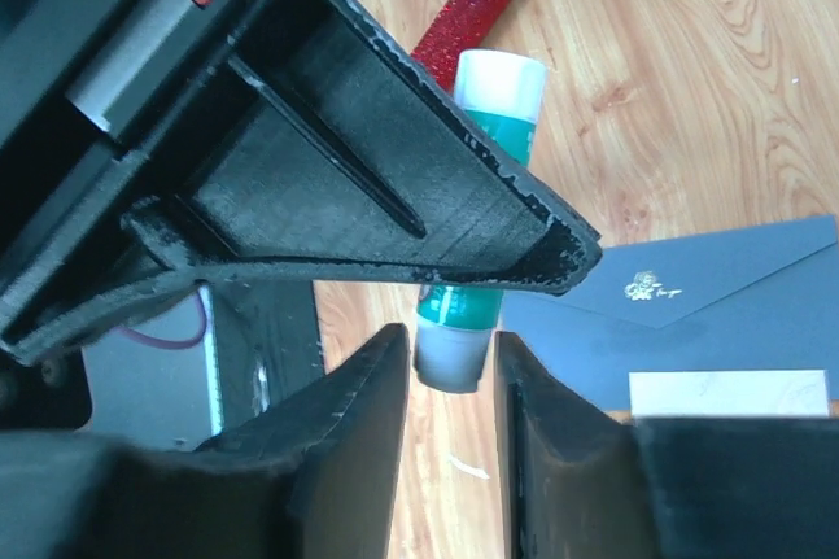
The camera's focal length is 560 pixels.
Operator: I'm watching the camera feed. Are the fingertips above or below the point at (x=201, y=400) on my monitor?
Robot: above
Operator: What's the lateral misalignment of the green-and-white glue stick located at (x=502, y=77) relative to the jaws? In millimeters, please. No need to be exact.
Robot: right 12
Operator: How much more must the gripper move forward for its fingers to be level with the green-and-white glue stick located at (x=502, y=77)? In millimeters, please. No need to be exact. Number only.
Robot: 17
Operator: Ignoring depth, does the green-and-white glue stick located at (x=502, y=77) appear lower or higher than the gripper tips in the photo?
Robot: higher
